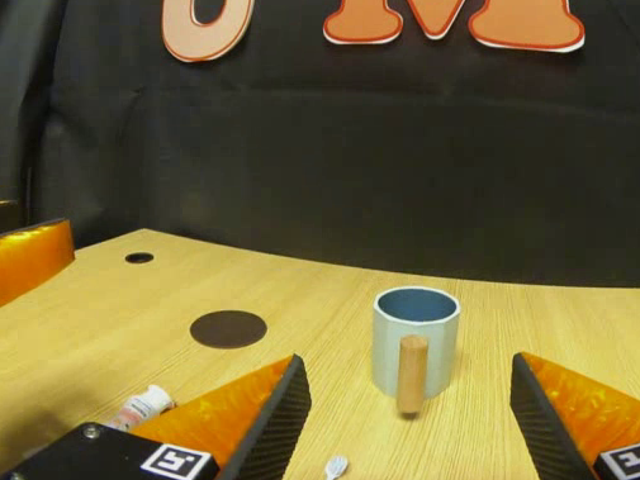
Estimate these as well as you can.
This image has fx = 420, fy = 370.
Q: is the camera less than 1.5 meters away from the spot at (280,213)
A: yep
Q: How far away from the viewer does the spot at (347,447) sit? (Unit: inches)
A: 11.8 inches
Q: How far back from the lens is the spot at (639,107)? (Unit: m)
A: 0.391 meters
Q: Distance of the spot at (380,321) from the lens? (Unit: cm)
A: 35.0 centimeters
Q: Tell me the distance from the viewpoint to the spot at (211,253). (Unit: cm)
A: 73.2 centimeters
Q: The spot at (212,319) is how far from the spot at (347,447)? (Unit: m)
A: 0.273 meters
